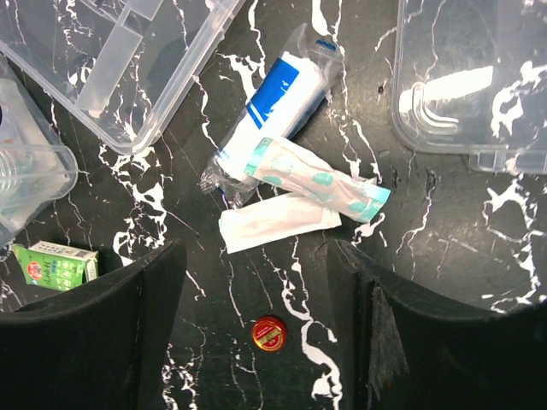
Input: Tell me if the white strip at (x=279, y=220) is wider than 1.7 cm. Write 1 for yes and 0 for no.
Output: 1
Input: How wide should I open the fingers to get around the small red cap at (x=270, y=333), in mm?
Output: ~27 mm
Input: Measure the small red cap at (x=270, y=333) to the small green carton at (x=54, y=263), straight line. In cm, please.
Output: ~18.3 cm
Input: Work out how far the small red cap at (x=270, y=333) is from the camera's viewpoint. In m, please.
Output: ~0.248 m
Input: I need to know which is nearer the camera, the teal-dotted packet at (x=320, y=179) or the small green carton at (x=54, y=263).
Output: The teal-dotted packet
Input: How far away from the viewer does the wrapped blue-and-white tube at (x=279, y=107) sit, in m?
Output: ~0.195 m
